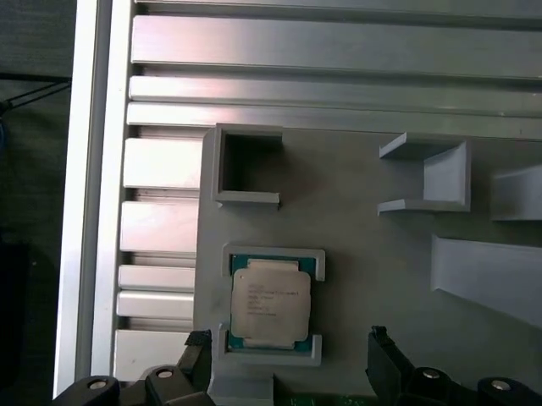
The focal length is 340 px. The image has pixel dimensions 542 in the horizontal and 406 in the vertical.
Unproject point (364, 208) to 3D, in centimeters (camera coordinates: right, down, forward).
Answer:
(5.7, 0.1, 20.2)

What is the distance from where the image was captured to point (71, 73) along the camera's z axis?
110.5 centimetres

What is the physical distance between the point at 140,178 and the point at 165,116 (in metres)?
0.04

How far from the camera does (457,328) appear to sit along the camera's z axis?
19.9 cm

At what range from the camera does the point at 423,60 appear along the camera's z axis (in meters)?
0.21

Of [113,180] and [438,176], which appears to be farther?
[113,180]

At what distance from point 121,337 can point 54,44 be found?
126.5 centimetres

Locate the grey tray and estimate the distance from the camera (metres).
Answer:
(364,255), 0.201 metres

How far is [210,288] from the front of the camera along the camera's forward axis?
199 millimetres

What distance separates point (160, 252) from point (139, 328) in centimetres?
4.9

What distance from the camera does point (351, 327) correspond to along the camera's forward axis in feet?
0.65

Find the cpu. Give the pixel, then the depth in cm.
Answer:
(269, 305), 18.5 cm

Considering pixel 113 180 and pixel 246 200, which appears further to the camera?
pixel 113 180

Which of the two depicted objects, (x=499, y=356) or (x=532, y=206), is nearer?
(x=532, y=206)

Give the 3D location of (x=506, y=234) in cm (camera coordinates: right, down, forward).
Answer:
(14.3, 1.7, 20.2)

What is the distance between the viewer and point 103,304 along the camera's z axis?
0.21 metres

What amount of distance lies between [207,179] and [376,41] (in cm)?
13.9

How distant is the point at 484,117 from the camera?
210mm

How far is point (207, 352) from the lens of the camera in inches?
5.19
